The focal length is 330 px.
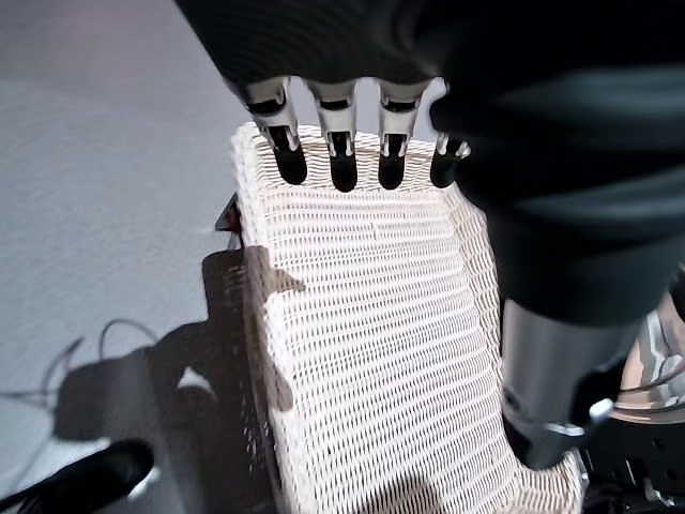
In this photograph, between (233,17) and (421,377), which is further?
(421,377)

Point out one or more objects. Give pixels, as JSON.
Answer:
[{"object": "floor", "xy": [96, 247]}]

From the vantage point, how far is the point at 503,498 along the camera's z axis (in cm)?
39.7

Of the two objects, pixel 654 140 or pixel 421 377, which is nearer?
pixel 654 140

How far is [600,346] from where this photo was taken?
0.06m

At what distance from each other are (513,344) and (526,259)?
2.3 centimetres

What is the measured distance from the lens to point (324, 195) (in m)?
0.40

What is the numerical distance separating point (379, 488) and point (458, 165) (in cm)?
34.9

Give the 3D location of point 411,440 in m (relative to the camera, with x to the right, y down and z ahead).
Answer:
(0.066, 0.177, 0.360)

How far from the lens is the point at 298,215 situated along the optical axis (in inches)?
14.54

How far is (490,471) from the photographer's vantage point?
0.40 m

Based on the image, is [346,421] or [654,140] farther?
[346,421]

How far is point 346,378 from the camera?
34.3 centimetres

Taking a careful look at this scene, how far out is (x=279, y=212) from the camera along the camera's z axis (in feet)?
1.18

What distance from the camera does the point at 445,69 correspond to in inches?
2.16

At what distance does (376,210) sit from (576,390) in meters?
0.37

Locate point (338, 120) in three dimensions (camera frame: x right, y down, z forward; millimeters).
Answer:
(-5, -64, 138)

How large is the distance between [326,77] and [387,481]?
363mm
